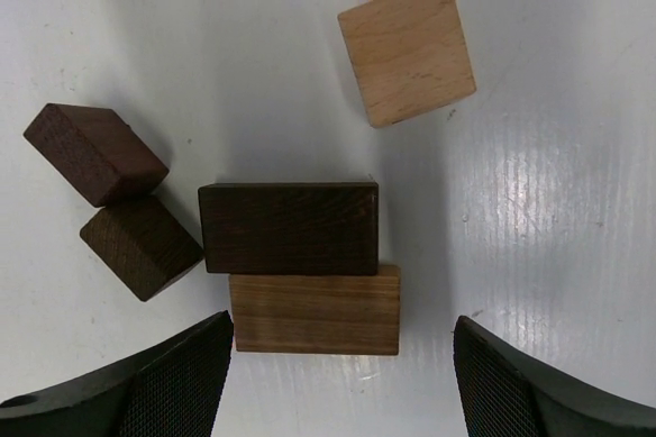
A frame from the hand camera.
1. Considering only the image's vertical axis, to reach the dark brown block near (288,228), which way does the mid-brown block near (315,312) need to move?
Up
2. The tan cube near (407,57) is fixed in place; which horizontal direction should the dark brown block near (288,228) be shifted to reach it?
Right
3. For reaching the dark brown block near (288,228), does the tan cube near (407,57) go up or down in the picture?
Down
4. After the gripper moves 4cm in its pointing direction, are the fingertips short of the point level with the dark brown block near (288,228)?
No
